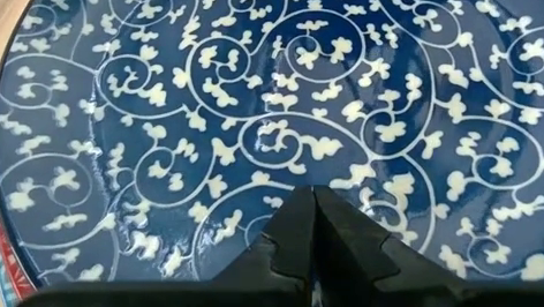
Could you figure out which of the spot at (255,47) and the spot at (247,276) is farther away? the spot at (255,47)
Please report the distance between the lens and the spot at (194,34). approx. 5.5 in
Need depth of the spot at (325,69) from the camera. approx. 5.0 in
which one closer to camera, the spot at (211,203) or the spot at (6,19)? the spot at (211,203)
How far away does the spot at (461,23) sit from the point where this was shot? approx. 4.9 in
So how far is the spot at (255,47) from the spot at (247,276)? approx. 3.7 in
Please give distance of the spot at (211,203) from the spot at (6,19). approx. 6.2 in
